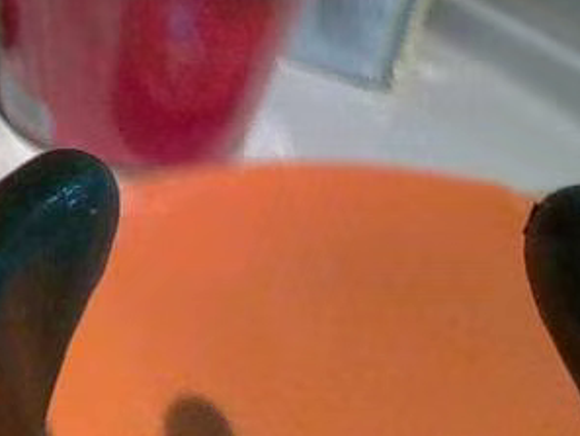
<question>What's the camera's distance to pixel (493, 28) (centimeters)? A rough figure will do. Answer in a sentence.</question>
<answer>It's roughly 48 cm from the lens.</answer>
<question>Measure pixel (485, 137) to pixel (532, 235), straight line. Measure in centimeters. A rough figure will do. Answer in a sentence.</question>
<answer>They're about 31 cm apart.</answer>
<question>Tell me the distance between the camera and pixel (414, 88). Measure in centimeters. A rough figure will do. Tell me briefly.</question>
<answer>44 cm from the camera.</answer>
<question>Please determine how far apart pixel (526, 2) and pixel (405, 98) are. Measure in centimeters. A rough figure will do. Tell me briefly.</question>
<answer>About 11 cm apart.</answer>
<question>Along the viewing direction, how far away is pixel (526, 2) (centimeters)? A rough figure will do. Tell me briefly.</question>
<answer>47 cm from the camera.</answer>
<question>How far is pixel (532, 235) from where the picture was taken (centimeters)? A rough figure will do. Answer in a sentence.</question>
<answer>The camera is 11 cm from pixel (532, 235).</answer>
<question>Now find how far pixel (493, 28) is from pixel (393, 30). Measure in centimeters. A rough figure will do. Answer in a sentence.</question>
<answer>I get 10 cm.</answer>
<question>Does pixel (393, 30) fall at a range of less than 20 cm from the camera? Reply YES or NO.</question>
<answer>NO</answer>
